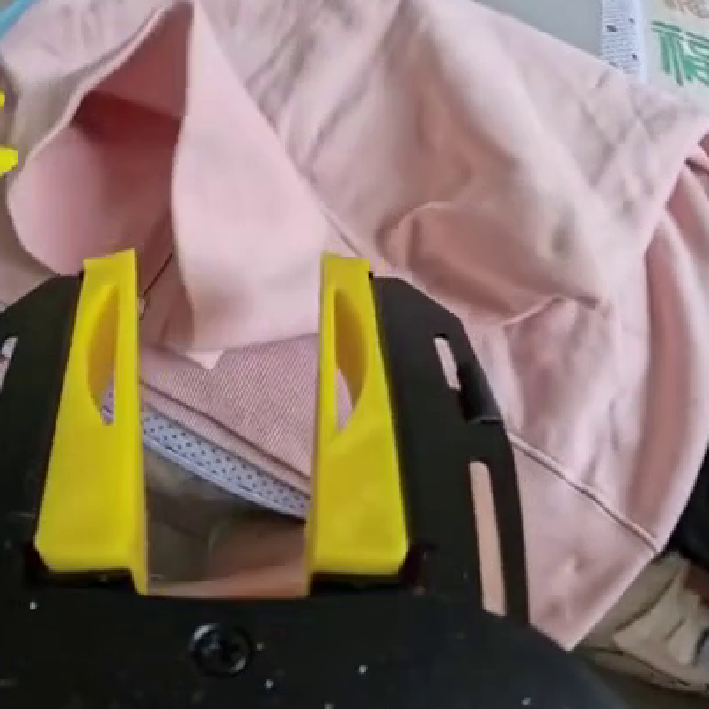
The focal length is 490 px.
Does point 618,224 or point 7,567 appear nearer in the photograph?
point 7,567

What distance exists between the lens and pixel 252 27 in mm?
298

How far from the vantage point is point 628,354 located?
293 mm

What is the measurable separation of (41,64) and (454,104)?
316 millimetres

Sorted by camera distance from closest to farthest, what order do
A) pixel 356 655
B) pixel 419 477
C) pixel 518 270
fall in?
pixel 356 655, pixel 419 477, pixel 518 270

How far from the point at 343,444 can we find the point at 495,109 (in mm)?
288

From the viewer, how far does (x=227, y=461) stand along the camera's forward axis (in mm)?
265

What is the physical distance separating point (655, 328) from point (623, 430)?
71 mm

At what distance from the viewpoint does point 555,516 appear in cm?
27.2

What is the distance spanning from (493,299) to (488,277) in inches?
0.56

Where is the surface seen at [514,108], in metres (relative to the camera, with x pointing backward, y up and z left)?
(-0.297, 0.156, -0.114)

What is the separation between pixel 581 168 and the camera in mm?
311

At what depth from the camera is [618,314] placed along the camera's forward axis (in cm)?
29.4

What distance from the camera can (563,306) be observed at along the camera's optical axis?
0.293m

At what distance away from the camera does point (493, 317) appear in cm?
28.8

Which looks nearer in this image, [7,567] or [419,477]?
[7,567]

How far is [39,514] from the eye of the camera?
59mm

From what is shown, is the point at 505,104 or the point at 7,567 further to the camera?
the point at 505,104

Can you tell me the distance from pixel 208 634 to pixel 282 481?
217 millimetres

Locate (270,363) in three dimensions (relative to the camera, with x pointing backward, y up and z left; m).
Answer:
(-0.263, -0.005, 0.045)

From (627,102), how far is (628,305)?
17.2 centimetres

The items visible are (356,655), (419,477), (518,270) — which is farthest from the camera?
(518,270)

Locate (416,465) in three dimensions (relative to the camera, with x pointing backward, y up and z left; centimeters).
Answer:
(-7.8, -1.7, -1.0)
